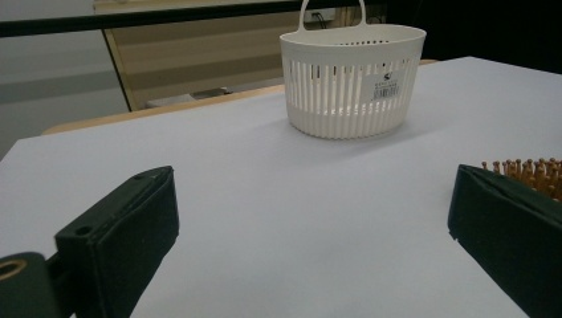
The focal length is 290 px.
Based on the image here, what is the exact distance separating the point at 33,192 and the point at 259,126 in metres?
0.24

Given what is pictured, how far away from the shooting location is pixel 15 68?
109.6 centimetres

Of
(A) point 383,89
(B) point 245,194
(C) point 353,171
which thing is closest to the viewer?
(B) point 245,194

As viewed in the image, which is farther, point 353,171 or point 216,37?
point 216,37

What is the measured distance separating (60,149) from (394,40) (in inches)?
16.91

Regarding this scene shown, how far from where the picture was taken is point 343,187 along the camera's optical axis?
0.25 metres

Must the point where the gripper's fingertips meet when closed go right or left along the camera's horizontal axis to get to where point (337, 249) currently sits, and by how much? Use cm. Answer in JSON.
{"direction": "right", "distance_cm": 2.7}

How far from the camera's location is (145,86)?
1.34 metres

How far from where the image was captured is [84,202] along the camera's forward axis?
24.7 centimetres

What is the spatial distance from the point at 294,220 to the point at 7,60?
4.637ft

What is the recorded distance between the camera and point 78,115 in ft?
4.11

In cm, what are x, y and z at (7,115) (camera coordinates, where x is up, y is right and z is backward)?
(17.5, -111.2, -115.7)

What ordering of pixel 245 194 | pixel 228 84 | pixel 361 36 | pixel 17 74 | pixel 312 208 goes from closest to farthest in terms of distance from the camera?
pixel 312 208 → pixel 245 194 → pixel 361 36 → pixel 17 74 → pixel 228 84

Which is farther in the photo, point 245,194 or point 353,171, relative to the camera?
point 353,171

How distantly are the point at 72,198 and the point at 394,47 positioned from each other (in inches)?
12.75

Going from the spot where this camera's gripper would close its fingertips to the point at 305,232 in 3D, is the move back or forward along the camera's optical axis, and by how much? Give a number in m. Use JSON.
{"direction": "forward", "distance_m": 0.093}

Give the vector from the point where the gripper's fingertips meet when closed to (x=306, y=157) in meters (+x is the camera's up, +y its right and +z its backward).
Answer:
(0.010, 0.016, -0.183)

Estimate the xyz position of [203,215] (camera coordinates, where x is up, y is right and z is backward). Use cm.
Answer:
(-4.4, -6.2, -22.7)

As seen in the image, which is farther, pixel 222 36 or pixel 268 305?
pixel 222 36

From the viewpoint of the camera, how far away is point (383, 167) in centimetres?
27.2

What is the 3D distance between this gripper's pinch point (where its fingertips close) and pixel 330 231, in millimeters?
106

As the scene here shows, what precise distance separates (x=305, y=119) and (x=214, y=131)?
117mm

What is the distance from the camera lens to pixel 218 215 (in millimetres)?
226

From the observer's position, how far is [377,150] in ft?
0.98

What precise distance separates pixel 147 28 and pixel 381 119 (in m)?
1.26

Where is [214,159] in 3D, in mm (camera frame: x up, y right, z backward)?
(-1, -70, -299)

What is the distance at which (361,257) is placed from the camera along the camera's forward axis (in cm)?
18.5
